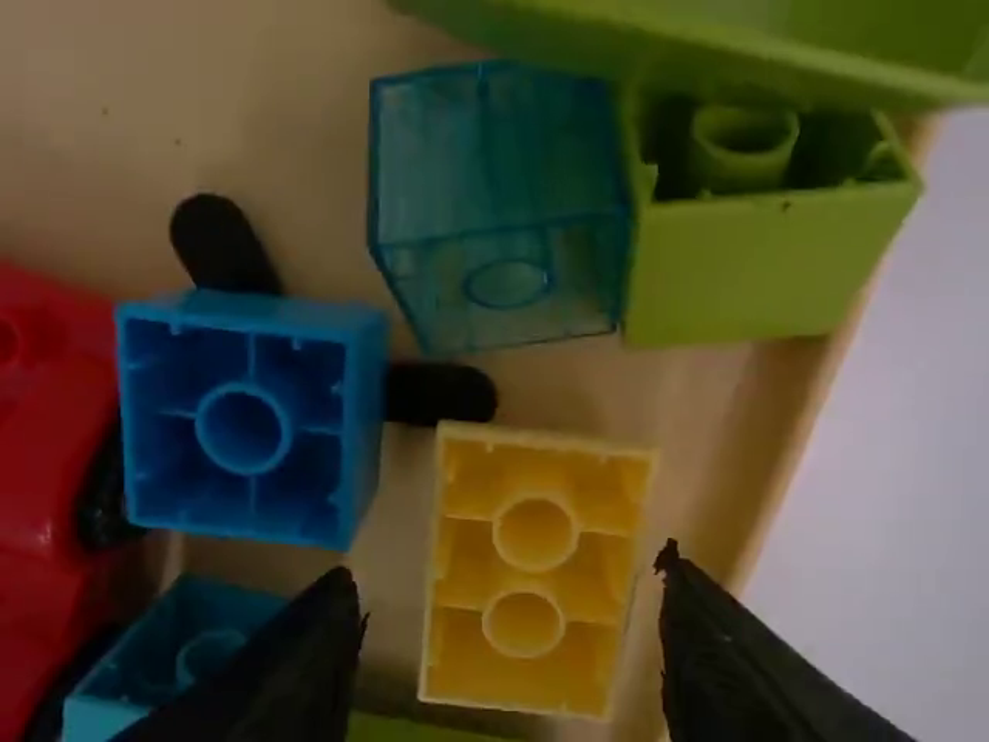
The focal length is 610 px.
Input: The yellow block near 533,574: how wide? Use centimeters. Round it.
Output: 3 cm
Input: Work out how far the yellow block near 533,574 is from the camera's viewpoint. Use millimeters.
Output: 94 mm
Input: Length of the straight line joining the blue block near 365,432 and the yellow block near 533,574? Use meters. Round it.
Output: 0.03 m
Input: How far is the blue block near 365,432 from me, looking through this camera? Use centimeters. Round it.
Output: 9 cm
